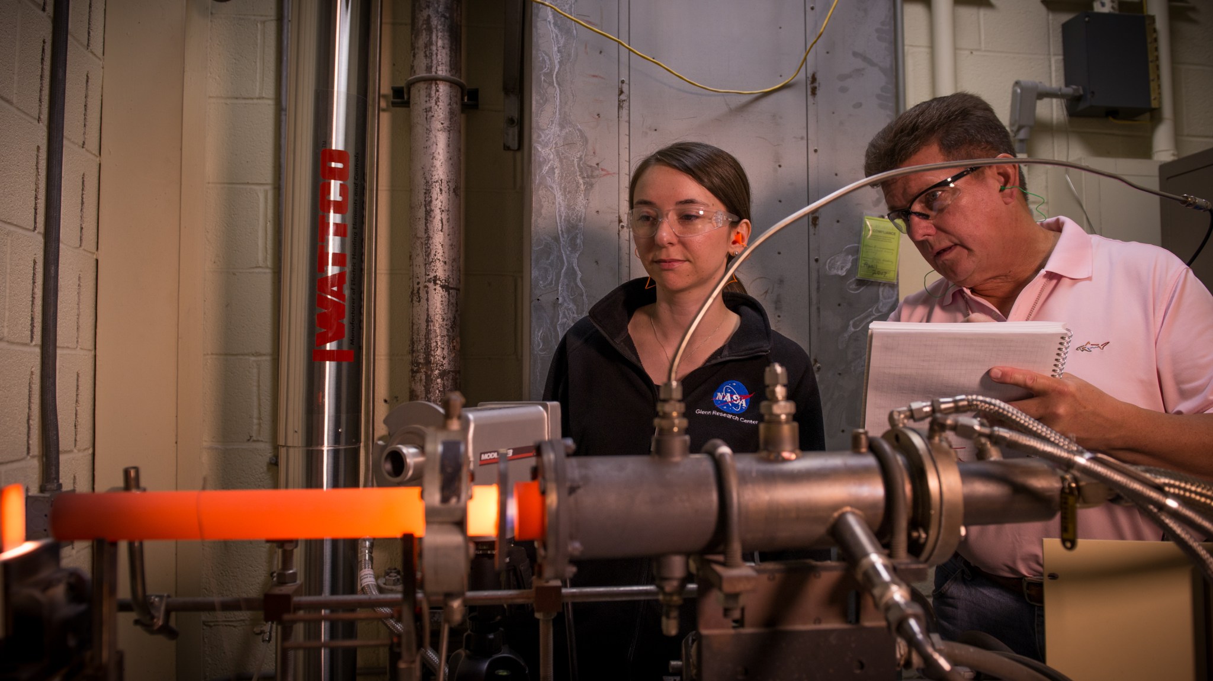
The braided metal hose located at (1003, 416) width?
Just about 0.016 meters.
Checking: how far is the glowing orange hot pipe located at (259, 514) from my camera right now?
It's roughly 0.705 meters from the lens.
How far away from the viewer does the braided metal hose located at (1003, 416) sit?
0.767 meters.
